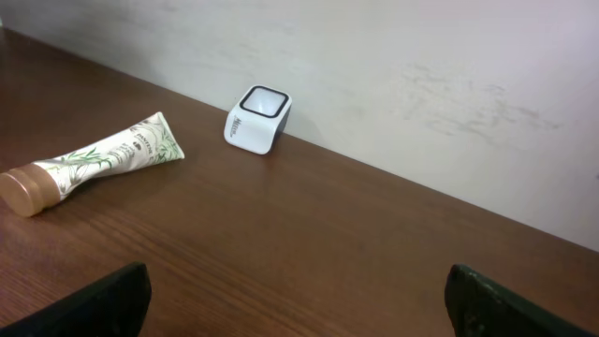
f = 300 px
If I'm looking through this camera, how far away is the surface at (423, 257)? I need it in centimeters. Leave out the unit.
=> 41.1
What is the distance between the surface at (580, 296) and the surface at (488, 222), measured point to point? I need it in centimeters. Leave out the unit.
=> 15.7
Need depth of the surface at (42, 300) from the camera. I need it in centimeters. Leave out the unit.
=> 23.9
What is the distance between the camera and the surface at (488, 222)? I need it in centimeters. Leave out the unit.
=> 54.9
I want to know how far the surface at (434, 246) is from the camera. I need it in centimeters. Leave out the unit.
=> 43.9
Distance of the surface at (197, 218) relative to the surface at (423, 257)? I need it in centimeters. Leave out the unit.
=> 30.1
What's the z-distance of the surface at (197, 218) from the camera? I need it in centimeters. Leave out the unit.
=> 36.6
